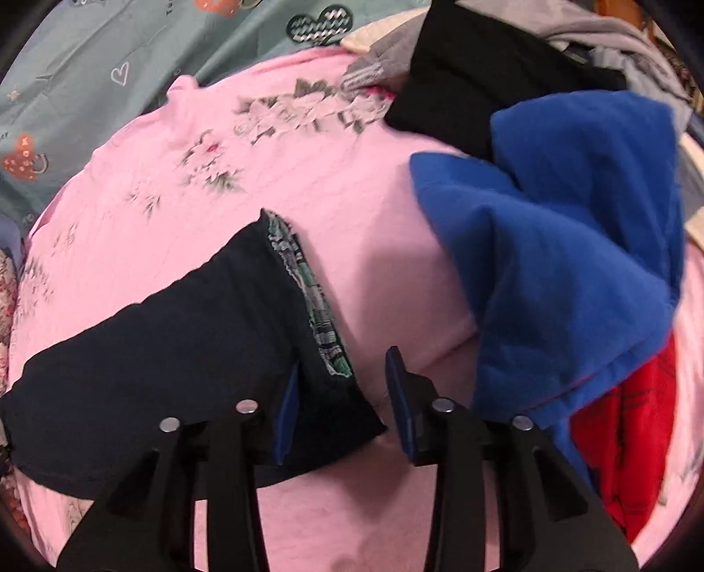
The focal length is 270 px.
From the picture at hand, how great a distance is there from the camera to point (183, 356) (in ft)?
0.45

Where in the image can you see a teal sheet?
[110, 56]

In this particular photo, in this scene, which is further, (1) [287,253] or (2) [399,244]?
(2) [399,244]

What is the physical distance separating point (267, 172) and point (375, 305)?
0.565ft

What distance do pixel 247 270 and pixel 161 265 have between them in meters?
0.12

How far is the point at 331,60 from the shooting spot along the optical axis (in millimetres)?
348

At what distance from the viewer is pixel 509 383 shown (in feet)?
0.26

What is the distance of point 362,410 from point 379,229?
4.62 inches

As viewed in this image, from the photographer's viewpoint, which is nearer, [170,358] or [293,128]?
[170,358]

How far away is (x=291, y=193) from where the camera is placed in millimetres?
213

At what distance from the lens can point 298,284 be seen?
0.438 feet

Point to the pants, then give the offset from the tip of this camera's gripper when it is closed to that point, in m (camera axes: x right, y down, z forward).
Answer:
(167, 352), offset (-0.114, 0.004, 0.008)

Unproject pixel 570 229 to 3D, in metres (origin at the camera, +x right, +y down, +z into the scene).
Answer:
(0.086, -0.022, 0.077)

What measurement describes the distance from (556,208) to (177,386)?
0.26 metres

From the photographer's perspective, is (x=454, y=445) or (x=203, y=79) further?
(x=203, y=79)

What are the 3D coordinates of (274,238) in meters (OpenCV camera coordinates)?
(-0.042, -0.028, 0.148)

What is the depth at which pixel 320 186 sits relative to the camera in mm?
212

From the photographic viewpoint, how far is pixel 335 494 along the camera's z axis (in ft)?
0.34

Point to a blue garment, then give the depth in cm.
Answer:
(563, 247), 7.4 cm

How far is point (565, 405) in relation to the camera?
0.07 metres
